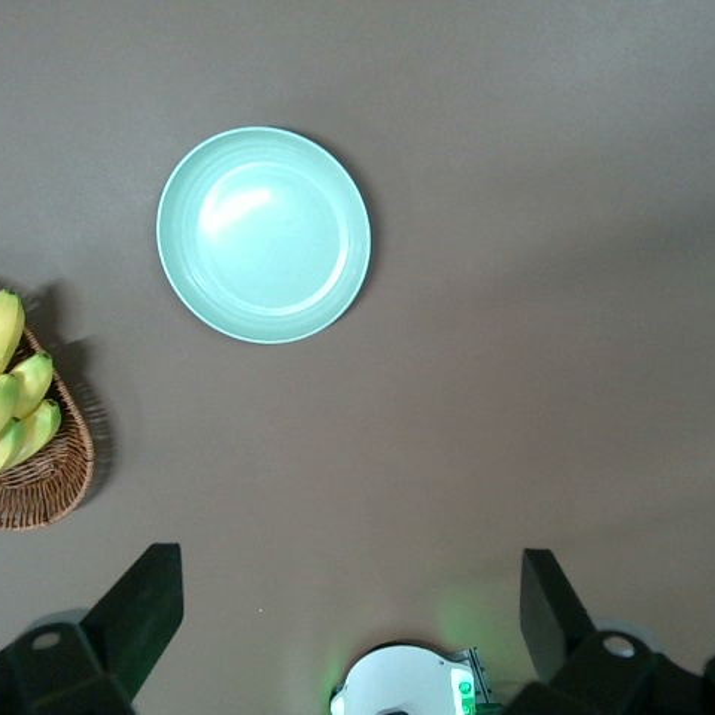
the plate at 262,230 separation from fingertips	44.8 centimetres
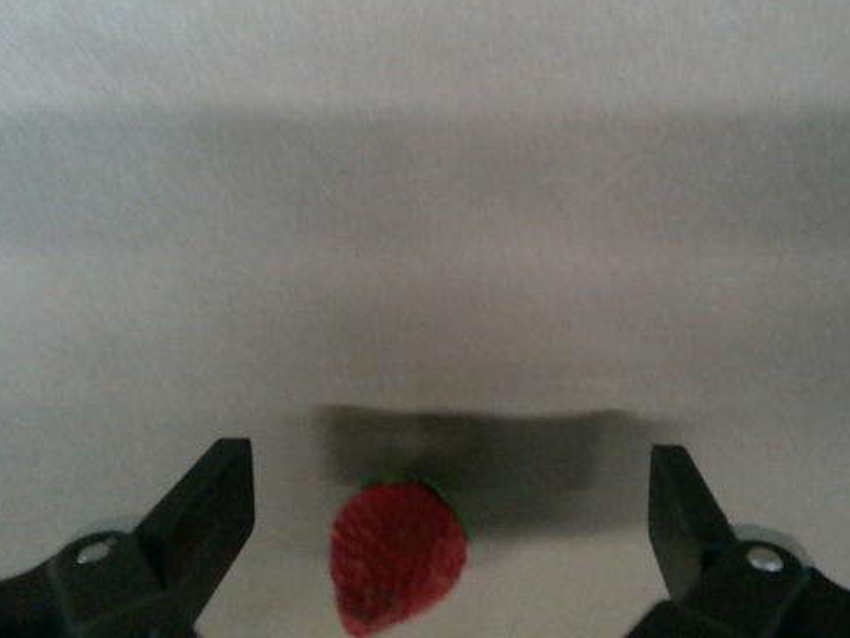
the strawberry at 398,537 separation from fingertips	1.9 centimetres
